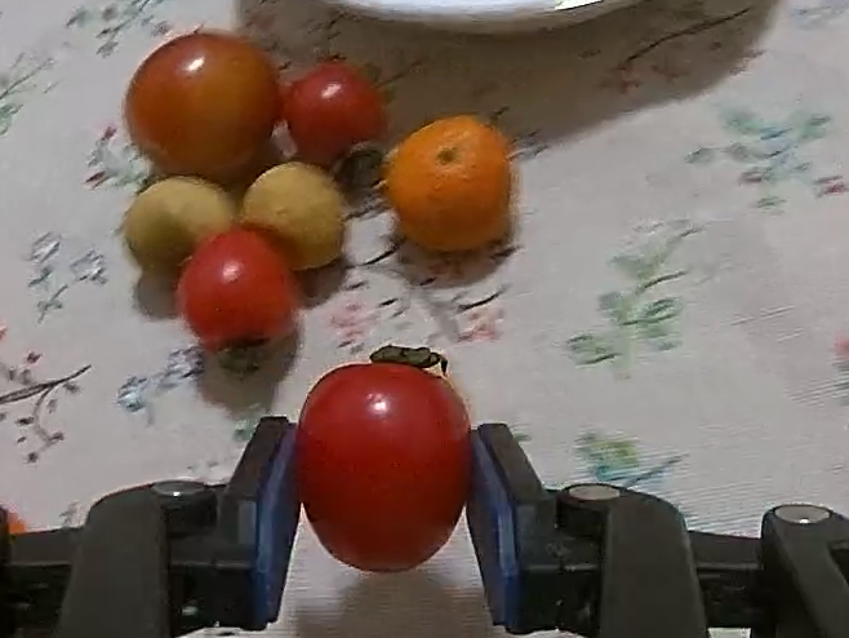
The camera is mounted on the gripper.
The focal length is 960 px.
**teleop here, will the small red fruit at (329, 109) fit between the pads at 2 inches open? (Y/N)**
Y

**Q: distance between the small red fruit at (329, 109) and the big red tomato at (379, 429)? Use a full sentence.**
From the small red fruit at (329, 109) to the big red tomato at (379, 429) it is 5.3 inches.

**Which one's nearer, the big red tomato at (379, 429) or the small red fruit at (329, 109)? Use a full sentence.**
Weighing the big red tomato at (379, 429) against the small red fruit at (329, 109) for camera distance, the nearer is the big red tomato.

